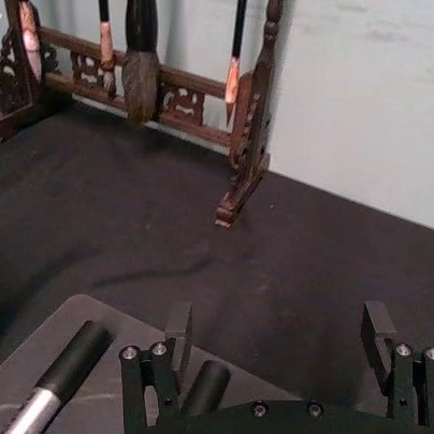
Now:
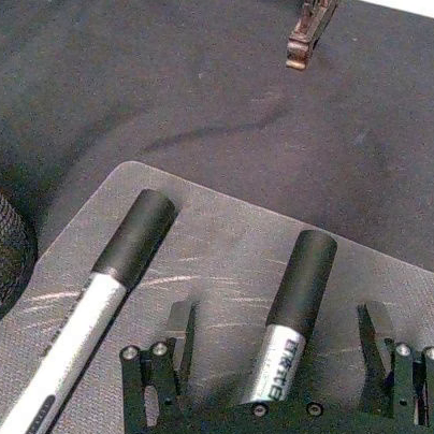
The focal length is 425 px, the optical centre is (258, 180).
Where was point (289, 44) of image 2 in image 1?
[218, 209]
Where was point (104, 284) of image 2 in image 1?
[44, 397]
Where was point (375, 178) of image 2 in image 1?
[270, 321]
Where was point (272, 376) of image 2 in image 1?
out of view
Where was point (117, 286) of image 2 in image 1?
[54, 399]
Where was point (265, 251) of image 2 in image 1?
hidden
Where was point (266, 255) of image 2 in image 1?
hidden
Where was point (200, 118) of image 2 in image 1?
[142, 263]
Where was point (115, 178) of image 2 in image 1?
[66, 308]
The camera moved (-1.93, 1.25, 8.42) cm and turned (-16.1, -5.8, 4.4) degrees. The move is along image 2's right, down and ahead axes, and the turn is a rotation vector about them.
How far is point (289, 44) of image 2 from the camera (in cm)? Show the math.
In image 1: (218, 209)
Lens distortion: small
With the camera's turn undone = (218, 209) rotated by (16.1, 5.8, -4.4) degrees = (259, 90)
Shift in y = 90 − 44 = 46 px
Pixels from centre = 90 − 180 = -90 px
Depth = (focal length × move down − pixels from centre × move ahead) ÷ shift = (425 × 1.25 − (-90) × 8.42) ÷ 46 = (531.25 − (-757.8)) ÷ 46 = 1289.05 ÷ 46 = 28.0 cm
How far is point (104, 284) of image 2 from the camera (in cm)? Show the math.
In image 1: (44, 397)
Lens distortion: small
With the camera's turn undone = (44, 397) rotated by (16.1, 5.8, -4.4) degrees = (123, 269)
Shift in x = 123 − 104 = 19 px
Pixels from centre = 123 − 258 = -135 px
Depth = (focal length × move right − pixels from centre × move ahead) ÷ shift = (425 × (-1.93) − (-135) × 8.42) ÷ 19 = (-820.25 − (-1136.7)) ÷ 19 = 316.45 ÷ 19 = 16.7 cm
